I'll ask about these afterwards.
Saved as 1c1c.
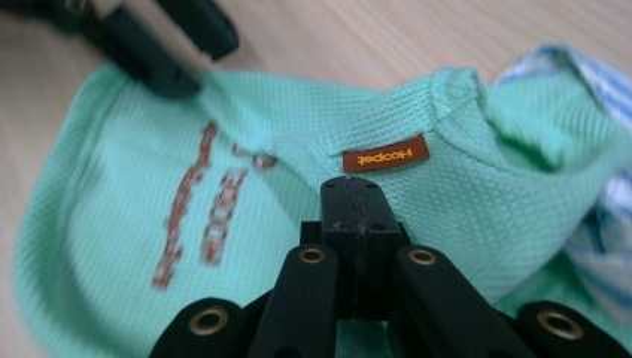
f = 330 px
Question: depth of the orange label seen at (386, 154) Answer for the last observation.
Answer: 0.124 m

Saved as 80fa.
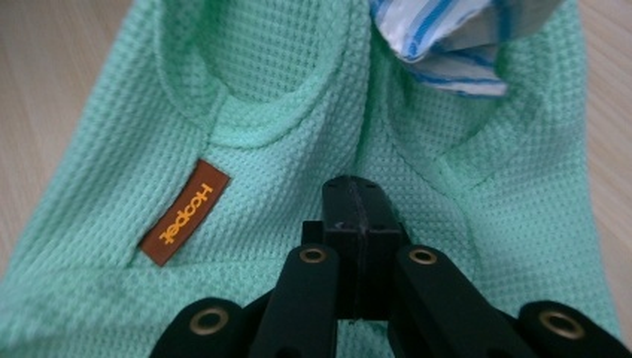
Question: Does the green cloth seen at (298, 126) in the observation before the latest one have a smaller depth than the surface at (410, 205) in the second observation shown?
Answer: no

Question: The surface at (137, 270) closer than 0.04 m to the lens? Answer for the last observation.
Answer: no

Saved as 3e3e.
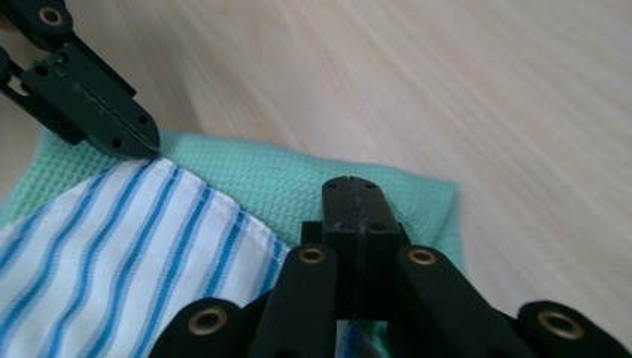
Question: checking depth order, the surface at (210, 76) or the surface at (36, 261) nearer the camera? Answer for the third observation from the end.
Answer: the surface at (36, 261)

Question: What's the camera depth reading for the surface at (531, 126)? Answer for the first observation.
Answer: 0.129 m

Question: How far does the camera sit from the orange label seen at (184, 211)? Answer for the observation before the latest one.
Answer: 0.096 m

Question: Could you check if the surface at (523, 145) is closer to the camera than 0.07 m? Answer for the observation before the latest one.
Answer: no

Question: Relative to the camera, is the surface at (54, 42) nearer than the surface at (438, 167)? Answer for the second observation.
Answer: no

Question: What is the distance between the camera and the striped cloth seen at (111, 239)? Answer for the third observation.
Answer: 0.097 m

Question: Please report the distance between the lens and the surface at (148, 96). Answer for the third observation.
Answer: 0.153 m

